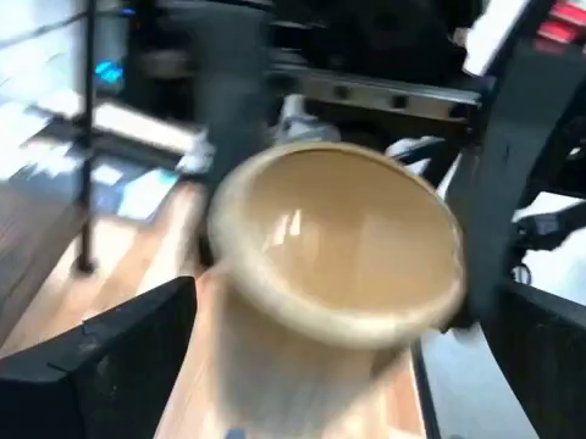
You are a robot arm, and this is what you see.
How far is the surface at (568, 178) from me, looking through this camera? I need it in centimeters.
15.0 centimeters
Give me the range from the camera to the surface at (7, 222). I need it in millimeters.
407 millimeters
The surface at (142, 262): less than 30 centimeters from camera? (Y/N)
N
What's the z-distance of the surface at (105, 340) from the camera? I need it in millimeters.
68 millimeters
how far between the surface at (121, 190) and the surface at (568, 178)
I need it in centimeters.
65.4 centimeters
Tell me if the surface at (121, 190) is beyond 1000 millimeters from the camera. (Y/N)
N
